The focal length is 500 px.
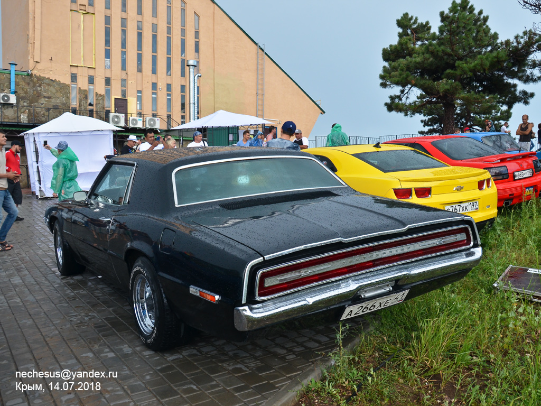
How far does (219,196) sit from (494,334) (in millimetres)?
2288

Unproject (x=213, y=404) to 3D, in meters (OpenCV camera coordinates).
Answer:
(-0.34, 1.21, 3.00)

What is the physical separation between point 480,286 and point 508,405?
2104mm

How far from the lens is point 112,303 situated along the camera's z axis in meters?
4.98

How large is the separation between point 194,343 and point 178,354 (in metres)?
0.21

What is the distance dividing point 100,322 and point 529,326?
3563 millimetres

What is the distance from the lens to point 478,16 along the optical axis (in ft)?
92.4

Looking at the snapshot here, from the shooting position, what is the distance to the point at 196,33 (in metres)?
35.1

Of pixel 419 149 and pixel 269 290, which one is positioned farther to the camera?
pixel 419 149

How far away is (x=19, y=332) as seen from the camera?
4.25 meters

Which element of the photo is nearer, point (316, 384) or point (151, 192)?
point (316, 384)

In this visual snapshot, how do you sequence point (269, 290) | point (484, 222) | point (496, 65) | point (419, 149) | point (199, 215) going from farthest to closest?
point (496, 65), point (419, 149), point (484, 222), point (199, 215), point (269, 290)

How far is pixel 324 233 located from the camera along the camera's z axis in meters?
3.05

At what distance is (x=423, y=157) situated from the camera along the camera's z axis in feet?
22.2

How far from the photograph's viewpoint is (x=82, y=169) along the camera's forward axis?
1742cm

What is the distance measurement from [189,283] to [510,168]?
18.8ft

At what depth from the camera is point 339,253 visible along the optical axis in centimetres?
302

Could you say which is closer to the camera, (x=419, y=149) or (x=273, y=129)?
(x=419, y=149)

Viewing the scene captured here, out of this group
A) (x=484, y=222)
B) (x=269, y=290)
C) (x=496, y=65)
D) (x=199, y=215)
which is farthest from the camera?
(x=496, y=65)

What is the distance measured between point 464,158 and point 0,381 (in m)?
6.65

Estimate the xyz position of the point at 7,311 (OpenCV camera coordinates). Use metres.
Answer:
(-2.56, 1.06, 4.83)

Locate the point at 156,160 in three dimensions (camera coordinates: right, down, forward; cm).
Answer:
(-98, -37, 427)

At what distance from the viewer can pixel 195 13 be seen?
3491cm
